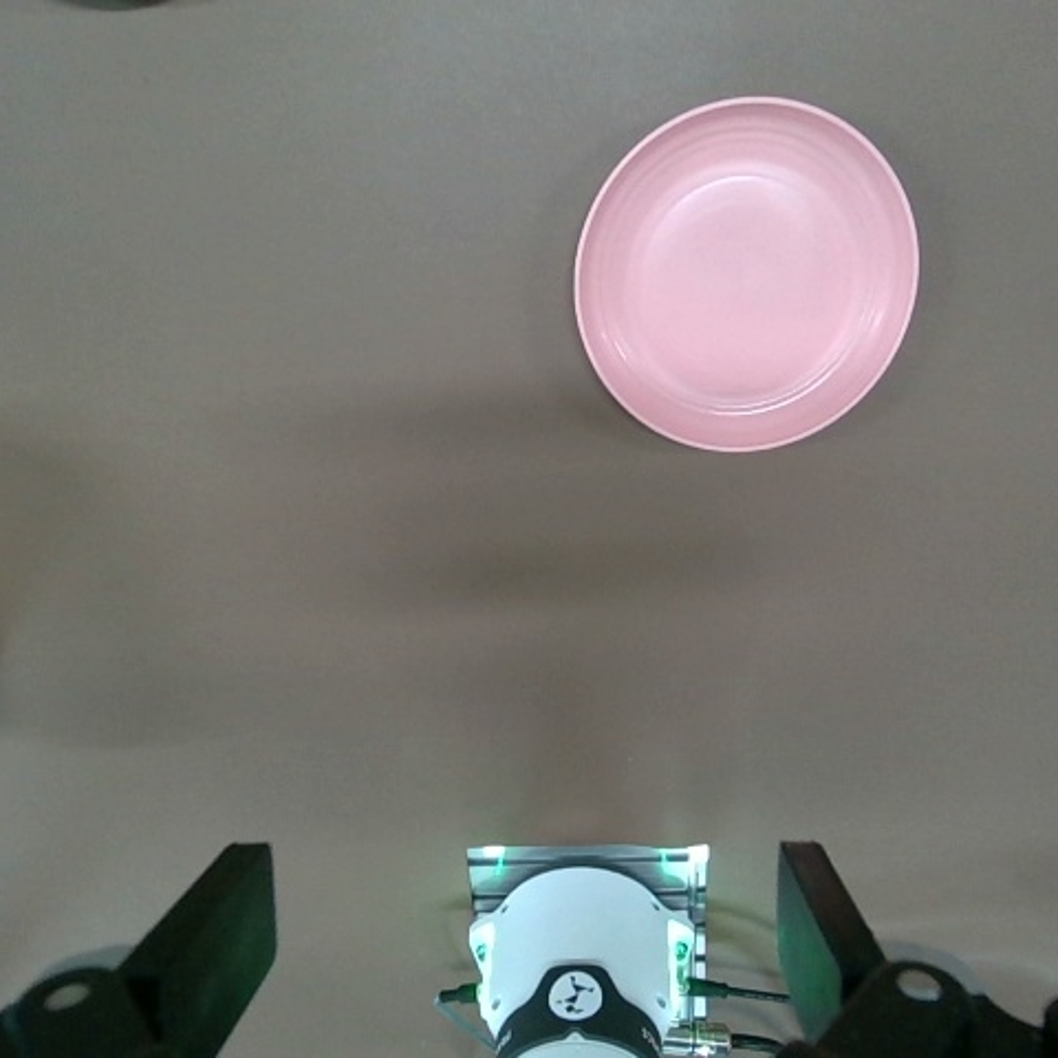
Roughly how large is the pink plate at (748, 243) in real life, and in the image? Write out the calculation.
Actual span ≈ 19.7 cm
Opposite edges: (747, 100), (747, 450)
Span in pixels = 450 - 100 = 350 px
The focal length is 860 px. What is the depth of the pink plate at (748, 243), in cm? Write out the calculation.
Depth = focal length · actual span / span in pixels = 860 · 19.7 / 350 = 48.4 cm
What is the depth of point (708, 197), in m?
0.49
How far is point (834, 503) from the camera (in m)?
0.57
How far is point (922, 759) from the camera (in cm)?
64.5
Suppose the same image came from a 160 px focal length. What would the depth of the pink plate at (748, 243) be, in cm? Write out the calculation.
Depth = focal length · actual span / span in pixels = 160 · 19.7 / 350 = 9.0 cm
